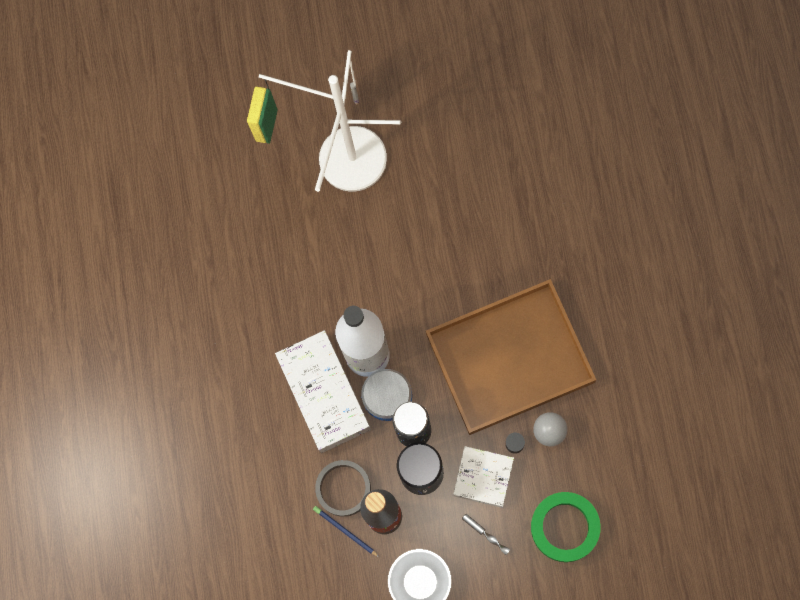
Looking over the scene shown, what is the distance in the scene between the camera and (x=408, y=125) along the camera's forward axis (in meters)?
2.622

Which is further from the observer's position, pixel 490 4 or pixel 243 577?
pixel 490 4

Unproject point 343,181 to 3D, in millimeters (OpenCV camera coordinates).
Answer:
(-100, -209, 2589)

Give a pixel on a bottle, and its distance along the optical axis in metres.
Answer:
[381, 511], 2.255 metres

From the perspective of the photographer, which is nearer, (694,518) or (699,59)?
(694,518)

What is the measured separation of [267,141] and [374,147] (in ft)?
0.840

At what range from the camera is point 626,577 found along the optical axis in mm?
2415

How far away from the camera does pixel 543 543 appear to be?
7.911 ft

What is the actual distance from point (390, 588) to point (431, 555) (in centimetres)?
8.6

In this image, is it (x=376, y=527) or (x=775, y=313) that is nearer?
(x=376, y=527)

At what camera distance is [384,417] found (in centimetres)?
246.6

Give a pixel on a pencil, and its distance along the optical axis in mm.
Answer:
(345, 531), 2449 mm

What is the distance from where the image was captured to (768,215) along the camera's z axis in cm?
254.9

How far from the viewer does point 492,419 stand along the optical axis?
2.486m

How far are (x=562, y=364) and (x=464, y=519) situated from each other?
31.2 cm

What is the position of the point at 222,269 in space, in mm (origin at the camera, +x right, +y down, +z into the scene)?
(-312, -54, 2576)

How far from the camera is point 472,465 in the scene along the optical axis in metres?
2.446

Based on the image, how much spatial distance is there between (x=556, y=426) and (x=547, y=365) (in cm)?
12.5

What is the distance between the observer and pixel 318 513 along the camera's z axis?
2.460 metres
